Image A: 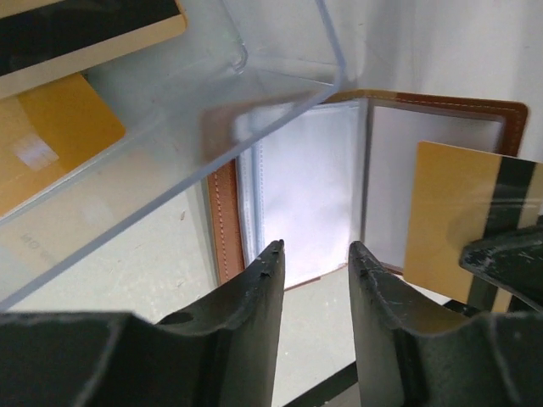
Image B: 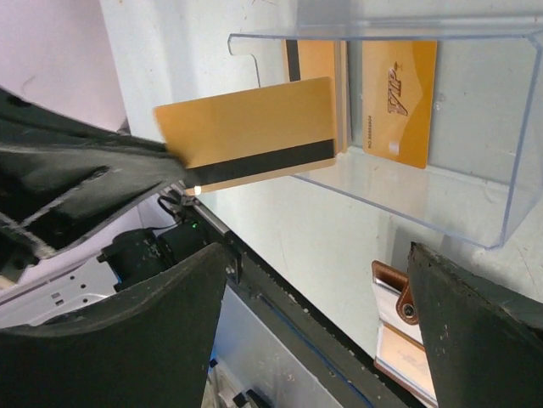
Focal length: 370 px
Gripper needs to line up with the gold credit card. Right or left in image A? Right.
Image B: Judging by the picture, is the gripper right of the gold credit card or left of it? Left.
